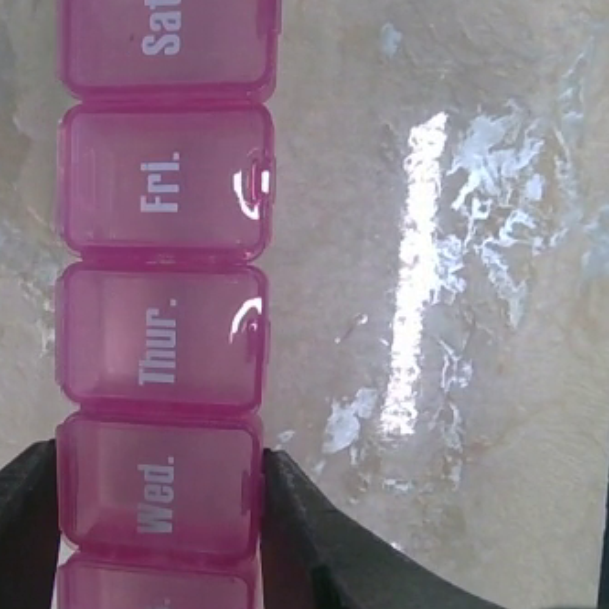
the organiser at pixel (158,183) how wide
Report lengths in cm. 2.7
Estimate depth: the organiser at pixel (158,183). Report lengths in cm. 12.8
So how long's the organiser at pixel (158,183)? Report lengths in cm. 3.9
